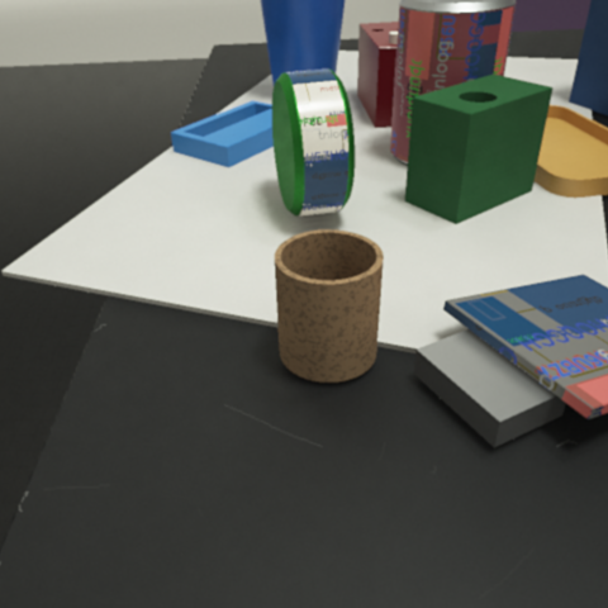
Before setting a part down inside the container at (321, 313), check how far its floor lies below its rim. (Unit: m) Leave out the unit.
0.048

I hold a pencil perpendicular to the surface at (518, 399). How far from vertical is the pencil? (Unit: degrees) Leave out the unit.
0

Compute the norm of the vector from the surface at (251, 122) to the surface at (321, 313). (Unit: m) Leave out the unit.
0.302

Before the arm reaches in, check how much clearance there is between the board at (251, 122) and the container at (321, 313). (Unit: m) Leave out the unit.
0.208

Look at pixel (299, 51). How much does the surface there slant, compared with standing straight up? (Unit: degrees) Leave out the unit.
7

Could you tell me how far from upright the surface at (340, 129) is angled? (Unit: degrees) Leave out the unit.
28

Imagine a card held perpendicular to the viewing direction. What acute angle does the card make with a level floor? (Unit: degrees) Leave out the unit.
56

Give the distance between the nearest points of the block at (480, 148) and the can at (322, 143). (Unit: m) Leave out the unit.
0.044

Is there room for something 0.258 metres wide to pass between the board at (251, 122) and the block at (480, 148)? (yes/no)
No

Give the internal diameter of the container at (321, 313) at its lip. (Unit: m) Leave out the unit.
0.039

